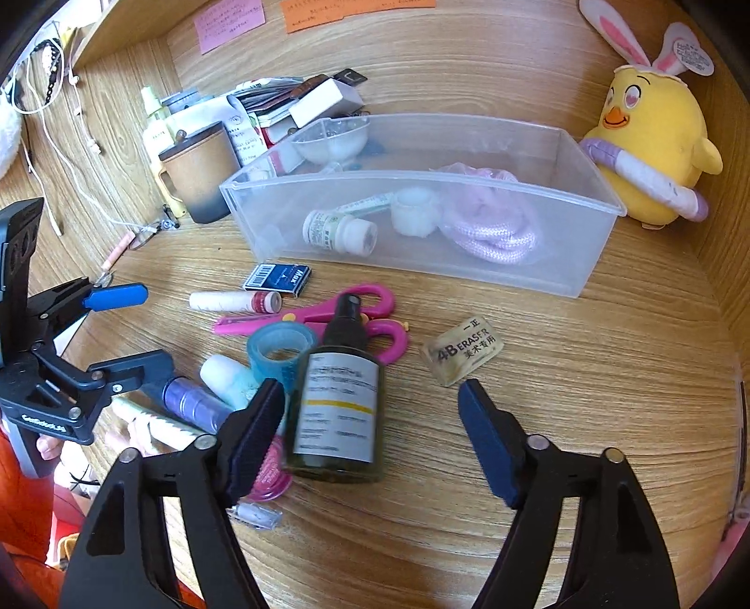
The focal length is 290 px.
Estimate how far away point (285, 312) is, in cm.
18.0
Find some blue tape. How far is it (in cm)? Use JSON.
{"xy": [280, 352], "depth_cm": 15.4}
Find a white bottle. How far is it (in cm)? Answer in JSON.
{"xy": [340, 232], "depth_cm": 18.7}
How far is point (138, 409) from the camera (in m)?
0.135
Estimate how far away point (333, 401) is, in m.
0.100
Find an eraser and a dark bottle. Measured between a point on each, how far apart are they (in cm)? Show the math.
Eraser: at (462, 349), depth ~ 13.9 cm
Dark bottle: at (339, 398), depth ~ 10.1 cm
Difference in the image plane ~ 5.9 cm
Depth difference = 13.9 - 10.1 = 3.8 cm
Total distance = sqrt(difference in the image plane**2 + depth difference**2) = sqrt(5.9**2 + 3.8**2) = 7.0 cm
